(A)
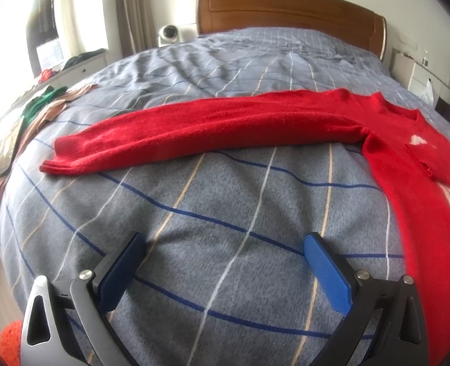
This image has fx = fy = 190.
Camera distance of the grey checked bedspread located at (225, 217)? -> approx. 10 cm
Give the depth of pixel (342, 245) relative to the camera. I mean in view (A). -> approx. 8 cm
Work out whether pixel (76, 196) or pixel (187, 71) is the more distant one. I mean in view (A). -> pixel (187, 71)
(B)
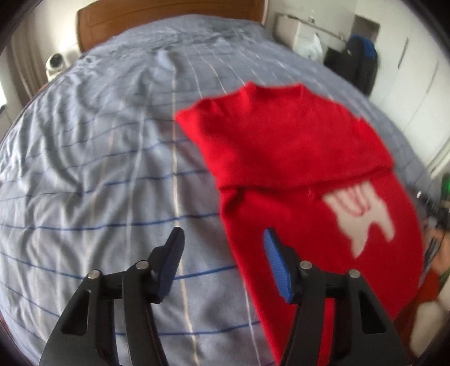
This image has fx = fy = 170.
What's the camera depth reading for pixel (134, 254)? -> approx. 13 cm
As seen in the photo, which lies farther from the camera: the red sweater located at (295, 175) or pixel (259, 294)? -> the red sweater located at (295, 175)
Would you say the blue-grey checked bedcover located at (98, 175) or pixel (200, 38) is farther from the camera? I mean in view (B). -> pixel (200, 38)
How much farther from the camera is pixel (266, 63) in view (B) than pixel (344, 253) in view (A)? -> 36 cm
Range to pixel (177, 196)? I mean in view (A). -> approx. 11 cm
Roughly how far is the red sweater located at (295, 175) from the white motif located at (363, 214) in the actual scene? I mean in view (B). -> approx. 11 cm
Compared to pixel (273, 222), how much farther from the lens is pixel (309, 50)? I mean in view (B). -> approx. 89 cm
